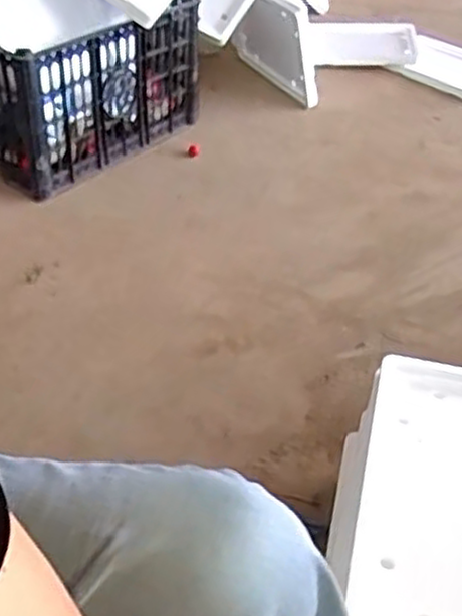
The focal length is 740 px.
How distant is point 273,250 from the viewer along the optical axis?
136.6cm

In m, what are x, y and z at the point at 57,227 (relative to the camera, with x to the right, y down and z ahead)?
(-0.328, -0.157, 1.463)

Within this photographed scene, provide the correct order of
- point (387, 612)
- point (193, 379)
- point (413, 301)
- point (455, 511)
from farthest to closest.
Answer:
point (413, 301)
point (193, 379)
point (455, 511)
point (387, 612)

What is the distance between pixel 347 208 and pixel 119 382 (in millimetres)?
645

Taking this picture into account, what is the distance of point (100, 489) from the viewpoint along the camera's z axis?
1.429 feet

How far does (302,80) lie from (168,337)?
939 millimetres

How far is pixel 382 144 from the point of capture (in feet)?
5.514

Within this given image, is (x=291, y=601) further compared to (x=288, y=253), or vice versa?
(x=288, y=253)

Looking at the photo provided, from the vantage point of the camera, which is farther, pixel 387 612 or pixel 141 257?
pixel 141 257

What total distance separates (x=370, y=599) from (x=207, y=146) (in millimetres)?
1228

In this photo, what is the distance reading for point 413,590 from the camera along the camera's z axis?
2.190 feet

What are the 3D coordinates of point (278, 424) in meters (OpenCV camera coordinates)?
(0.074, 0.174, 1.098)

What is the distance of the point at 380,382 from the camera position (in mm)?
849

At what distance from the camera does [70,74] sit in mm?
1397

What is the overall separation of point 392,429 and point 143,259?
677 mm

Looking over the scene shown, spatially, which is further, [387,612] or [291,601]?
[387,612]

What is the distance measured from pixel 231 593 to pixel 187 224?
110.9cm

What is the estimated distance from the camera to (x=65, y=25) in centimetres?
151.0

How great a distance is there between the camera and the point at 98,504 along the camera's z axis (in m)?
0.424

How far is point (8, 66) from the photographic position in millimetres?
1319

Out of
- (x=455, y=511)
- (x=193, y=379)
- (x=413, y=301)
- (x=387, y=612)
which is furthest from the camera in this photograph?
(x=413, y=301)

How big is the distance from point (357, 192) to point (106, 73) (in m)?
0.556

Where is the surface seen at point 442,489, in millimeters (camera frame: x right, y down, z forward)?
(225, 191, 761)
